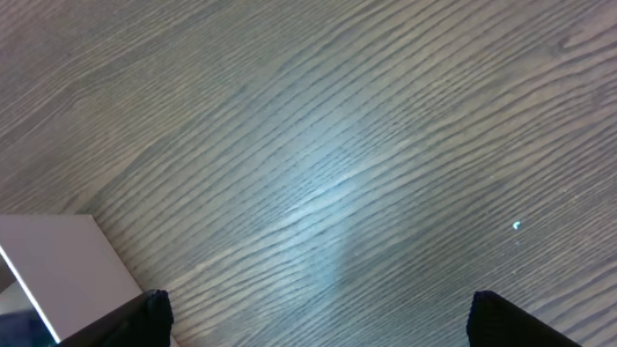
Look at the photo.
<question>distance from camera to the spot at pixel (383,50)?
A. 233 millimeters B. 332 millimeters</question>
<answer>B</answer>
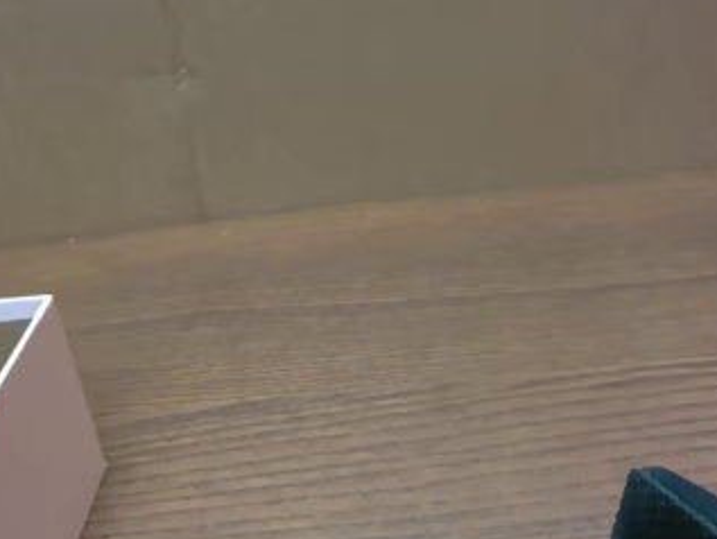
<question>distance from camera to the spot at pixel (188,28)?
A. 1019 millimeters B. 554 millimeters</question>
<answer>B</answer>
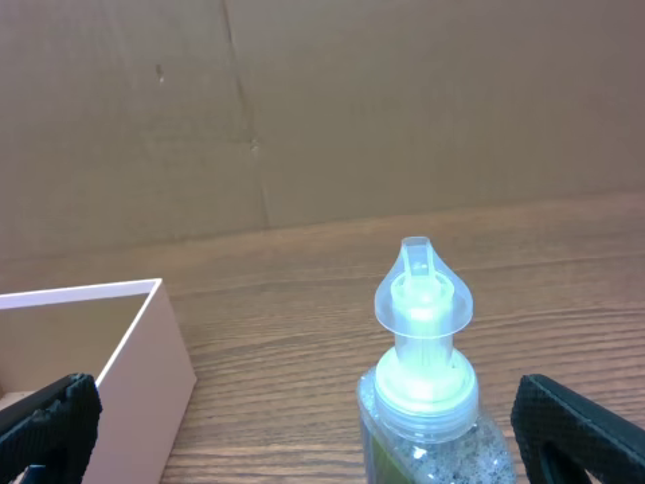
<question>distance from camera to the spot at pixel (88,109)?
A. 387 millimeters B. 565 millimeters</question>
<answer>B</answer>
